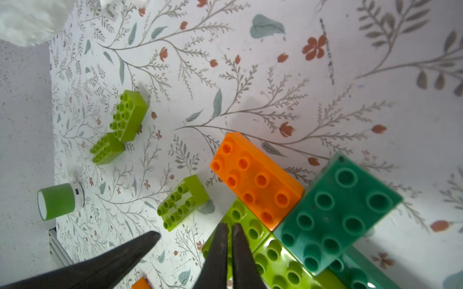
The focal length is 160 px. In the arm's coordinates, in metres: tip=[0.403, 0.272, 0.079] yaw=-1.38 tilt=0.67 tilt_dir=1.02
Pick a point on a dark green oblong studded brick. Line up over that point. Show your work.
Dark green oblong studded brick: at (338, 213)
Going straight down, the gripper lands at: (251, 212)
Offset right in the picture ≈ 0.053 m
Offset up in the picture ≈ 0.015 m
Picture right, in the arm's axes = (cos(yaw), sin(yaw)) = (cos(-1.38), sin(-1.38)) = (0.190, -0.982)
Picture up, in the arm's axes = (-sin(yaw), cos(yaw)) = (0.982, 0.190)
Move = offset right * picture right + offset up * picture up = 0.053 * (0.190, -0.982) + 0.015 * (0.982, 0.190) = (0.025, -0.049) m
New position = tip + move = (0.403, 0.272) + (0.025, -0.049) = (0.428, 0.223) m
Length of the move = sqrt(0.025^2 + (-0.049)^2) = 0.055 m
Lined up before the move (within 0.02 m)? 0.055 >= 0.02, so no
